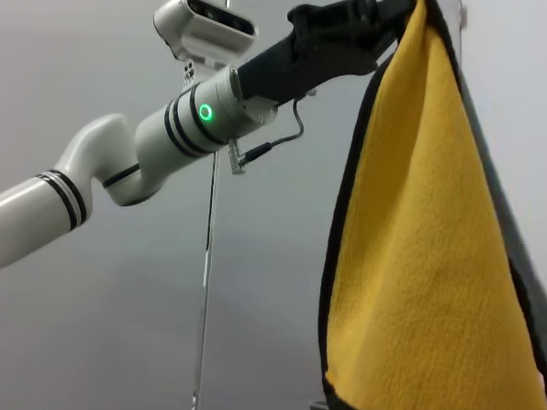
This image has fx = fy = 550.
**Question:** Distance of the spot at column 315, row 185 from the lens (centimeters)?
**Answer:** 80.1 cm

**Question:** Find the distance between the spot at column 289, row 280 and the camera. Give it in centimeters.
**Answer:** 76.5 cm

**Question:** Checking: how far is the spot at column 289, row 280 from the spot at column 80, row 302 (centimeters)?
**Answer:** 27.1 cm

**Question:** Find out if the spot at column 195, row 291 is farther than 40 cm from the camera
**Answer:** yes

